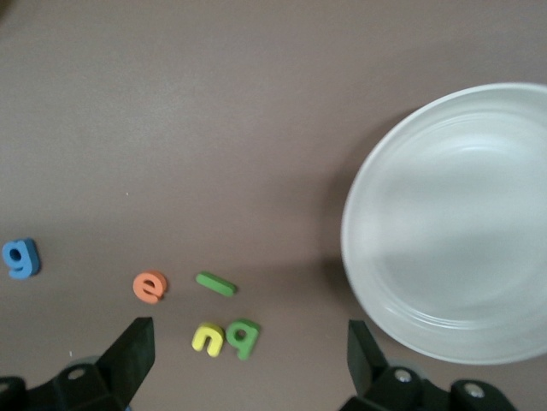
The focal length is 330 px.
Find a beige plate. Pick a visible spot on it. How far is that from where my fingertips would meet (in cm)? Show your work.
Where the fingertips would meet: at (253, 327), depth ≈ 16.4 cm
Beige plate: at (452, 223), depth ≈ 24.6 cm
Ahead = object depth - fingertip depth = 24.6 - 16.4 = 8.2 cm
Right of the fingertips ≈ 14.3 cm
Down from the fingertips ≈ -4.8 cm
Straight-line distance = √(ahead² + right² + down²) = √(8.2² + 14.3² + (-4.8)²) = 17.2 cm
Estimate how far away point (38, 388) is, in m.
0.107
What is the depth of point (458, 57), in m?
0.229
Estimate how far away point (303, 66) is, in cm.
23.8
